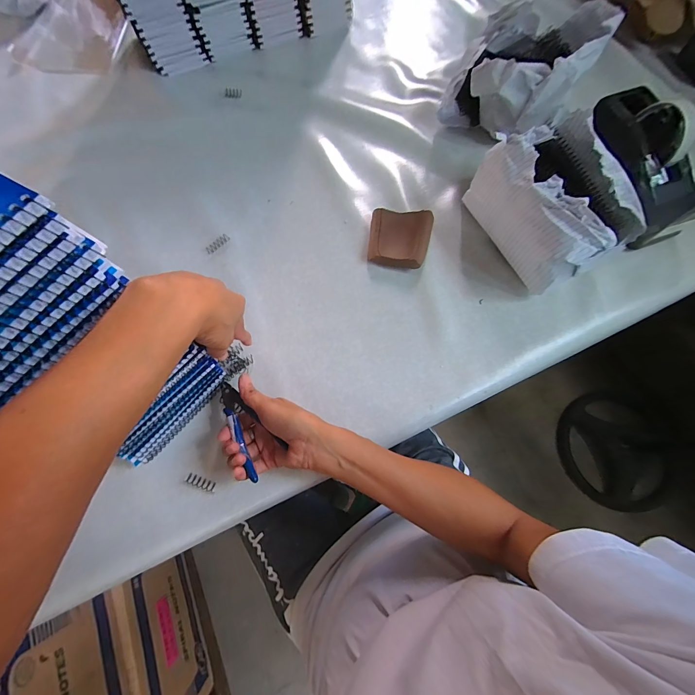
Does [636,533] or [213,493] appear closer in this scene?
[213,493]

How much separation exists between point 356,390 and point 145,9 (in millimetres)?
697

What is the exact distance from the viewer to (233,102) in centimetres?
56.5

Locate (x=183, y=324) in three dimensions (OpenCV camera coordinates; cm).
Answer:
(-10.7, -1.5, 20.1)

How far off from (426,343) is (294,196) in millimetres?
313

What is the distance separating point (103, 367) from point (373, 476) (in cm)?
25.0

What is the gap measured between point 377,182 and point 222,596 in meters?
1.330

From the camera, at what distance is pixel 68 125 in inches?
21.07

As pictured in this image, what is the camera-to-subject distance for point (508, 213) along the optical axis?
0.397 meters

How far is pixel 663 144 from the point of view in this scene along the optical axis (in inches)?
16.16

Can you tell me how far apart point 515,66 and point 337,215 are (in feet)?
1.021

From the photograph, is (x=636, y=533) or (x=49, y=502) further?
(x=636, y=533)

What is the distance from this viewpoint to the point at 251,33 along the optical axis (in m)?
0.580

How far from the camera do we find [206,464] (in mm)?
367

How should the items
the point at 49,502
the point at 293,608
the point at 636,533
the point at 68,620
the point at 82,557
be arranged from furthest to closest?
the point at 636,533
the point at 68,620
the point at 293,608
the point at 82,557
the point at 49,502

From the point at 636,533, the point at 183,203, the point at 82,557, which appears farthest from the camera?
the point at 636,533

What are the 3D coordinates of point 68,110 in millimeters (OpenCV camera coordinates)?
(-497, -422, 548)

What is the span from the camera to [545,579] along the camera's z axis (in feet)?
0.809

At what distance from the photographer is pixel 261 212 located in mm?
485

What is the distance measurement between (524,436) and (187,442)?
1.236 metres

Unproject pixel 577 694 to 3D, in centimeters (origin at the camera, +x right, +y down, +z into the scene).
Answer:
(12.0, 18.1, 16.0)

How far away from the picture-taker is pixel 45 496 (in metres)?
0.134

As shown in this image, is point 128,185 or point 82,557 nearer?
point 82,557
